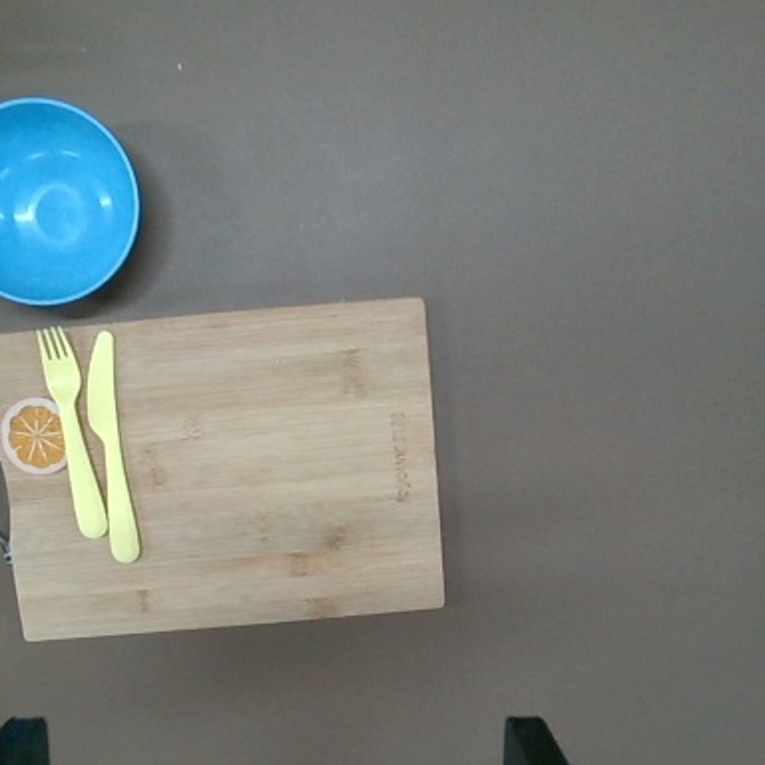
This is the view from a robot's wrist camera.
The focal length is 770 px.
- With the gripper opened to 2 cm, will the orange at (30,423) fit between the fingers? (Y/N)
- N
